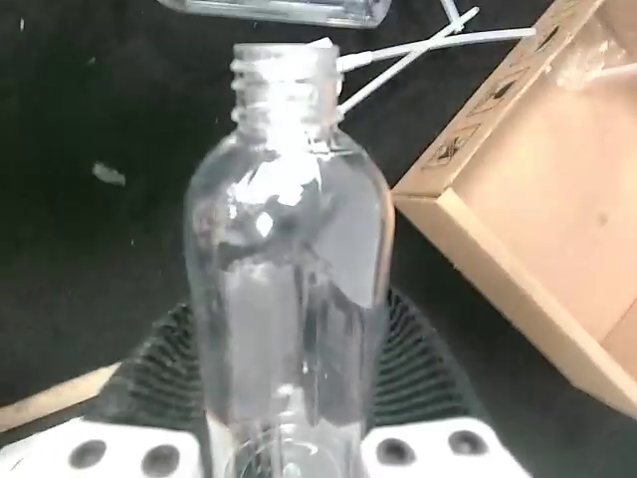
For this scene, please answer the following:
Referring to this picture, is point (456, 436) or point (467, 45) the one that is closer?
point (456, 436)

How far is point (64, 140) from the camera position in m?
0.188

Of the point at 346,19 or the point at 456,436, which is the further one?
the point at 346,19

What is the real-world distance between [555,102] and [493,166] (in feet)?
0.154

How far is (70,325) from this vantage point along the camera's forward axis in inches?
7.61

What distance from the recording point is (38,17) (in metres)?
0.182

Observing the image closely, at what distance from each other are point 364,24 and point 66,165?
14.4 centimetres

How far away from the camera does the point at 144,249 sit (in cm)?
19.7

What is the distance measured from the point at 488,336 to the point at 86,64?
0.740 feet

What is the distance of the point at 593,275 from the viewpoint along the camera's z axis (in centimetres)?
24.0

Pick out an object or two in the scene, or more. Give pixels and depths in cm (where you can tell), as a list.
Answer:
- uncapped clear bottle [288, 249]
- cardboard box [479, 119]: 18.8 cm

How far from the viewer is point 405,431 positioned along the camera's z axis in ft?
0.334

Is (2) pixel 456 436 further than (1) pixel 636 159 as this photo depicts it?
No

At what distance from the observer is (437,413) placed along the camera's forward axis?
109mm

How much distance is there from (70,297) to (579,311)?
249 millimetres

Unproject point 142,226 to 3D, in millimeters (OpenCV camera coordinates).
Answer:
(-74, -3, 196)

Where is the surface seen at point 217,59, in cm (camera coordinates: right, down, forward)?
(-4.1, -7.6, 19.7)

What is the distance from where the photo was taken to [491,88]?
0.204 m
